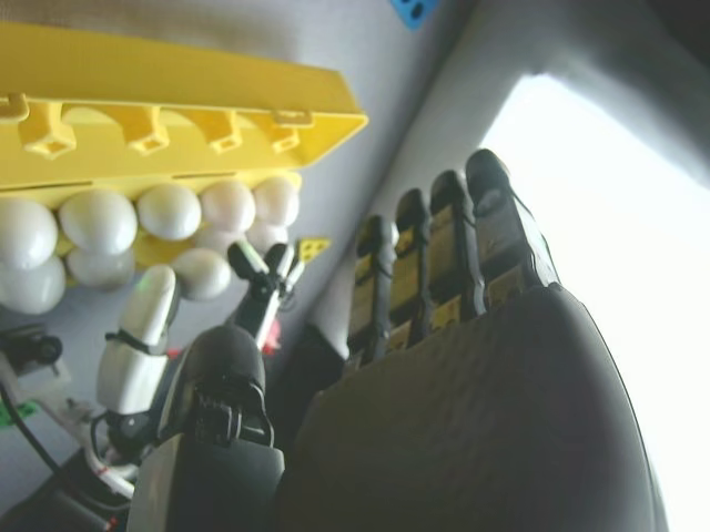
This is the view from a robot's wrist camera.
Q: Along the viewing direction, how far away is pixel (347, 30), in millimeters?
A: 255
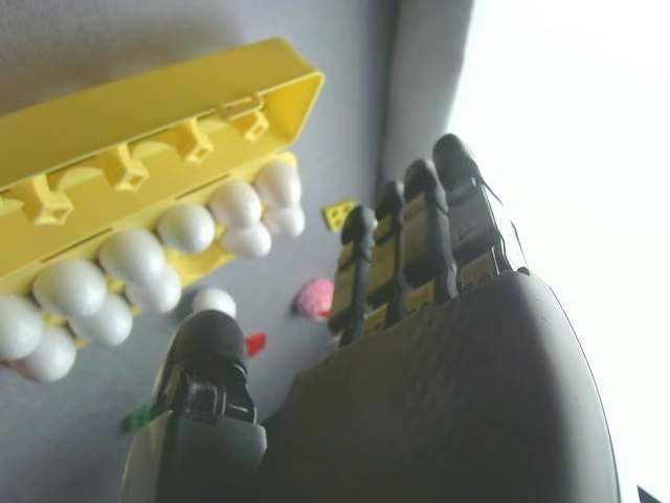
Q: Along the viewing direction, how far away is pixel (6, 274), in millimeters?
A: 190
